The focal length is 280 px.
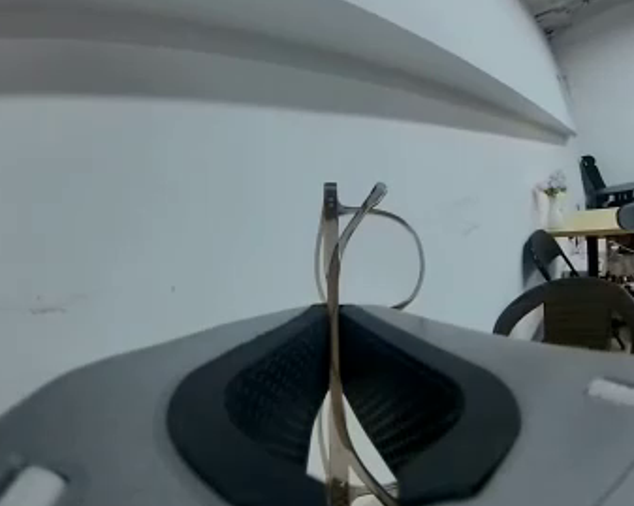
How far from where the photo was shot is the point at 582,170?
9.084 feet

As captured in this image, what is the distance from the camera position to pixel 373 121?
0.64 meters

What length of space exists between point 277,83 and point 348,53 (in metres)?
0.23

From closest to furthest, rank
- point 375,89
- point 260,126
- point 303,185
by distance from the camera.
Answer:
1. point 260,126
2. point 303,185
3. point 375,89

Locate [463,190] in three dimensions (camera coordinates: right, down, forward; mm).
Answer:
(515, -196, 904)

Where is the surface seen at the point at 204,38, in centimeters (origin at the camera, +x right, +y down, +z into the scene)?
(-21.5, -37.1, 39.4)

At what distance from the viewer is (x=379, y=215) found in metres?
0.66

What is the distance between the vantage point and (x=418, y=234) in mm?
746

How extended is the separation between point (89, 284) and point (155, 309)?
9.8 cm

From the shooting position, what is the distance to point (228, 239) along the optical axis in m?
0.46

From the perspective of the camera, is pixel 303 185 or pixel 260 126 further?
pixel 303 185

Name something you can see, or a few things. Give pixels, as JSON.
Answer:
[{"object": "glasses", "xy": [333, 273]}]

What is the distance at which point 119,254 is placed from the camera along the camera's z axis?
0.37m

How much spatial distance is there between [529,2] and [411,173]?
3706 mm

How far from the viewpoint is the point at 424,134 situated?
769 millimetres

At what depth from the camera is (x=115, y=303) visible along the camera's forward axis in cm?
37.1

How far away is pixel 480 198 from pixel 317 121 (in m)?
0.78

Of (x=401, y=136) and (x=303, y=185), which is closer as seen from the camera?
(x=303, y=185)
